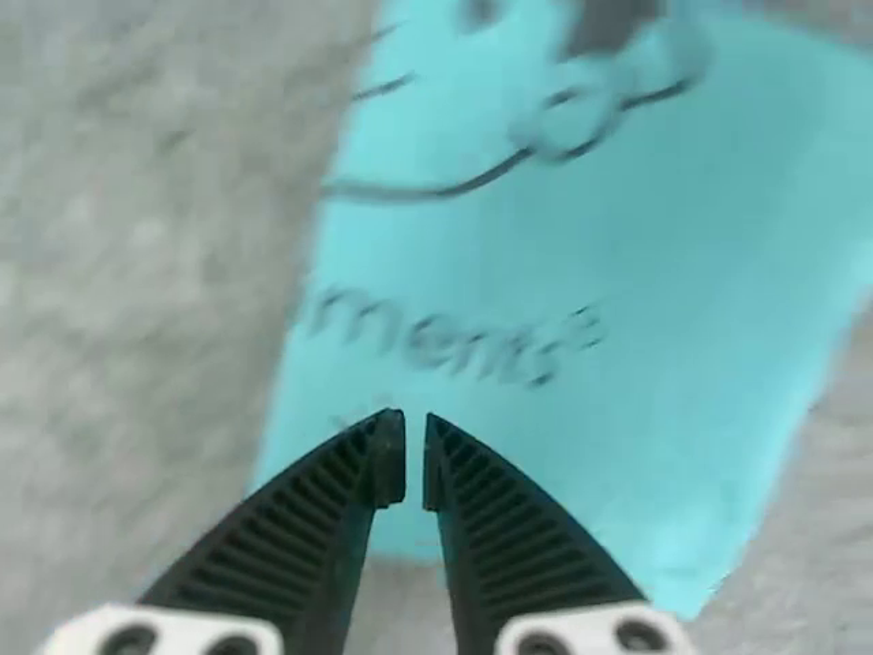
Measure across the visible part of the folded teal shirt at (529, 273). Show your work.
Physical span ≈ 14.5 cm
Opposite edges: (318, 222), (837, 349)
Span in the image = √((837 − 318)² + (349 − 222)²) = 534 px
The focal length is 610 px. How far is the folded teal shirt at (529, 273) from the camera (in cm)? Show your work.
Depth = focal length × physical span ÷ span in the image = 610 × 14.5 ÷ 534 = 16.6 cm
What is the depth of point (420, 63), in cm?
14.3
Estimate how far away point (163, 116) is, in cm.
16.1
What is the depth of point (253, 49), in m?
0.159
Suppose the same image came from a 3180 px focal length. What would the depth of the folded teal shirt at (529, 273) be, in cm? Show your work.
Depth = focal length × physical span ÷ span in the image = 3180 × 14.5 ÷ 534 = 86.3 cm
